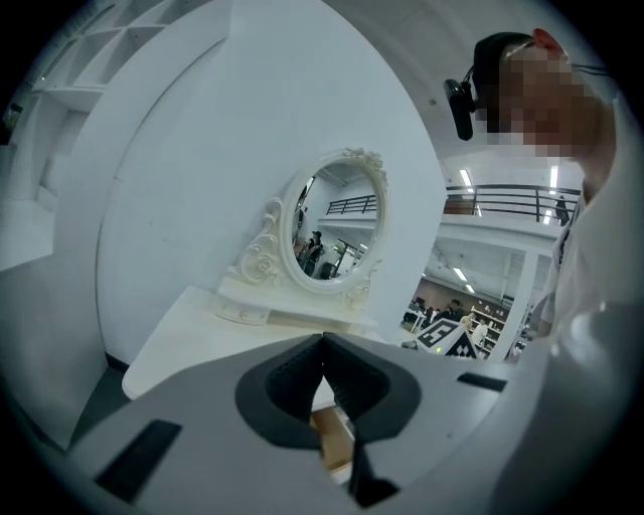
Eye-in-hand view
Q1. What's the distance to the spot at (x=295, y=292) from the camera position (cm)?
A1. 62.1 centimeters

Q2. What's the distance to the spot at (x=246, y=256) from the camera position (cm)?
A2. 50.5 centimeters

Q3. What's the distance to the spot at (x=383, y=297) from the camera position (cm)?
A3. 89.4 centimeters

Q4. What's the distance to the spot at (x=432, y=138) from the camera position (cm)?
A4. 296.9 centimeters

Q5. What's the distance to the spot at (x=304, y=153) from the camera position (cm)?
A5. 53.6 centimeters

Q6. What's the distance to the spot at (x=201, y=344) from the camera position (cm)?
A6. 27.6 centimeters

